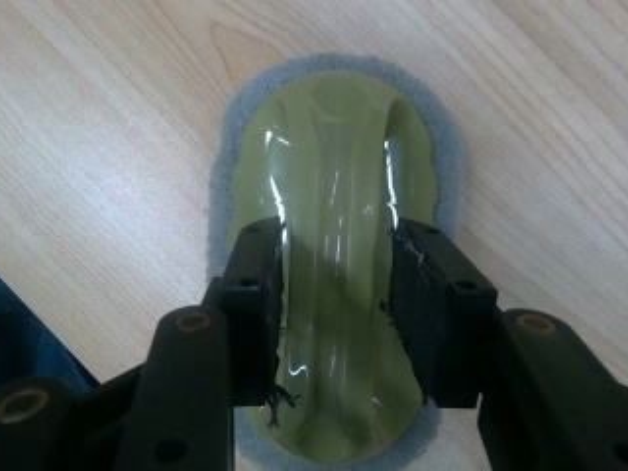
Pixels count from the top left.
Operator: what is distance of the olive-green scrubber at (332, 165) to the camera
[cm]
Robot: 10
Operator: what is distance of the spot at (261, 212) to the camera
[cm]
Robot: 11
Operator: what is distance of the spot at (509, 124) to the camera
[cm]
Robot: 15
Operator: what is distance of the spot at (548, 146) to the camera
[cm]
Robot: 15
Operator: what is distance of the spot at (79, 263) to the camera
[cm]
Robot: 16
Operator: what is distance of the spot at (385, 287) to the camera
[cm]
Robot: 10
